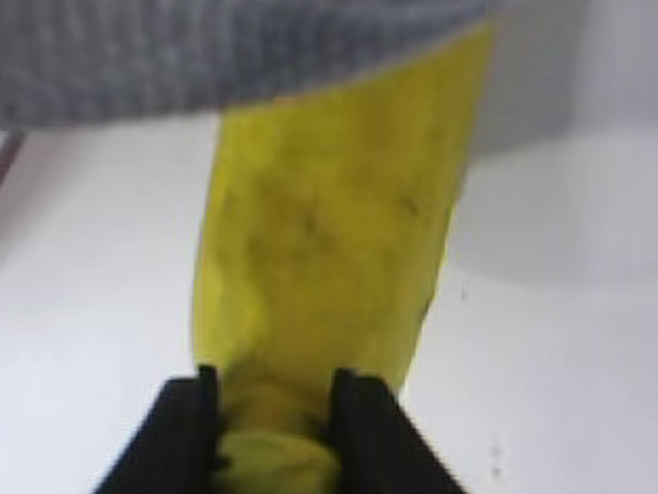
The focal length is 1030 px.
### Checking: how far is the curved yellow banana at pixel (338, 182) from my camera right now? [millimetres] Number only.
126

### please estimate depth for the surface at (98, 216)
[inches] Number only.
7.8

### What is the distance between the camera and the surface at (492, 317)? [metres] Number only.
0.178

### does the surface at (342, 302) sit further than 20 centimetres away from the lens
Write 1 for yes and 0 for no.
0

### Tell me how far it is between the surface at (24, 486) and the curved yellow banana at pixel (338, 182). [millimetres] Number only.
120

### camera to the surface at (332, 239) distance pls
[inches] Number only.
4.9

